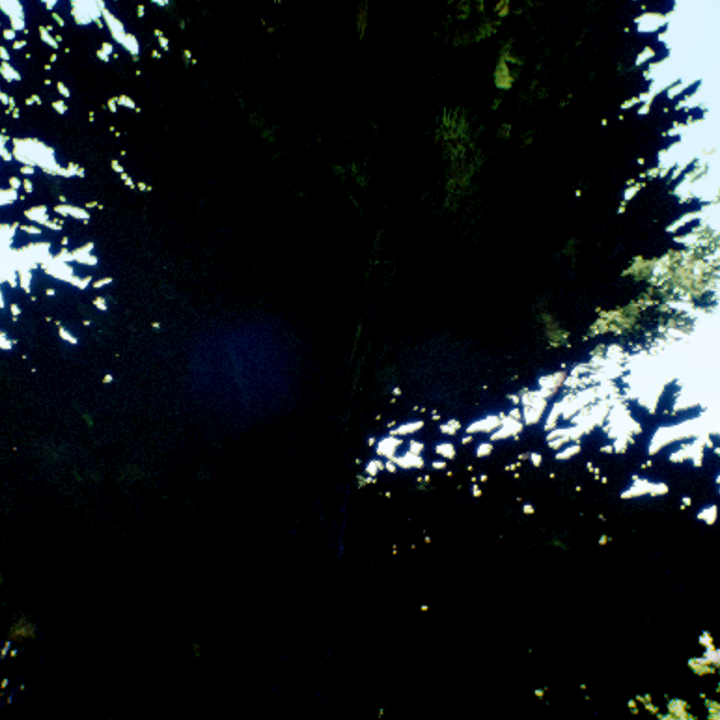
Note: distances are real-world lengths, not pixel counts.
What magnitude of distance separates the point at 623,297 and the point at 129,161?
89.9 inches

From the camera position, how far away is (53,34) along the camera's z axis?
1.66 metres

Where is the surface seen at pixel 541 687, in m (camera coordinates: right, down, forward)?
(0.93, 1.68, 3.04)

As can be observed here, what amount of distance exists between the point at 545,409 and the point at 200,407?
28796mm

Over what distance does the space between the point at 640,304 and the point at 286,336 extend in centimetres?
3101

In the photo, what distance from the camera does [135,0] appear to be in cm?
239

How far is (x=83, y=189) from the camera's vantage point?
1.80 meters

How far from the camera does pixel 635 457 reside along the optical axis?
259 centimetres

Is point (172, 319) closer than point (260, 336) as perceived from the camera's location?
Yes

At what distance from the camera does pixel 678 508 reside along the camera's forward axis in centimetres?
258

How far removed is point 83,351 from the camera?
2447 millimetres

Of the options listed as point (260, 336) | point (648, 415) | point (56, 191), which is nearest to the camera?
point (260, 336)

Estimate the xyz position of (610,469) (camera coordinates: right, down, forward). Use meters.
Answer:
(1.12, 0.49, 2.68)

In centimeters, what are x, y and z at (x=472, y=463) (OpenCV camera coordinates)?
(89, 82, 469)

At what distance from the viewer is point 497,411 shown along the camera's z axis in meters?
3.95

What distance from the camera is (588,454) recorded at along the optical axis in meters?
2.71

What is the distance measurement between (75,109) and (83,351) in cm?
104

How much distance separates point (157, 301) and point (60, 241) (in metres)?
1.79

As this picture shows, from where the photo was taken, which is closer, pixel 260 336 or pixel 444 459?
pixel 260 336

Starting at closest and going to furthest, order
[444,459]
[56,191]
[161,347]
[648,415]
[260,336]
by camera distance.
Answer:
1. [161,347]
2. [260,336]
3. [648,415]
4. [56,191]
5. [444,459]

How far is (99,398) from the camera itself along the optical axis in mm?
2654

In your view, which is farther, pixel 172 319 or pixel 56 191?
pixel 56 191

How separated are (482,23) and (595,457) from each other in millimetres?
1962
